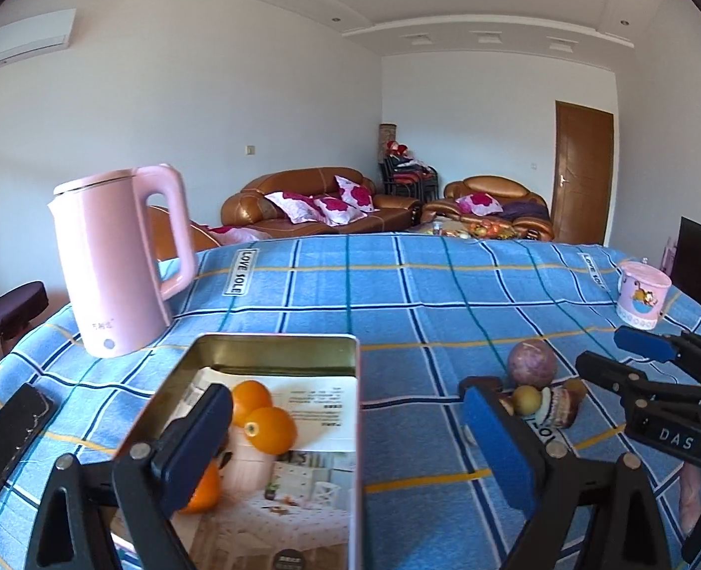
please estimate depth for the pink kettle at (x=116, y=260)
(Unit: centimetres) The pink kettle at (x=116, y=260) sits about 26.9 centimetres away.
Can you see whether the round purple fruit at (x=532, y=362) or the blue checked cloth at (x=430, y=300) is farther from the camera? Farther: the blue checked cloth
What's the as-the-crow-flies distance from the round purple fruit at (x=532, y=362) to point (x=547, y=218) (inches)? About 142.7 inches.
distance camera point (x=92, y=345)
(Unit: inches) Roughly 10.6 inches.
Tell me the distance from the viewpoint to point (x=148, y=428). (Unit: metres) About 0.162 metres from the camera.
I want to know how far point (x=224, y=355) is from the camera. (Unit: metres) It's about 0.268 metres away.
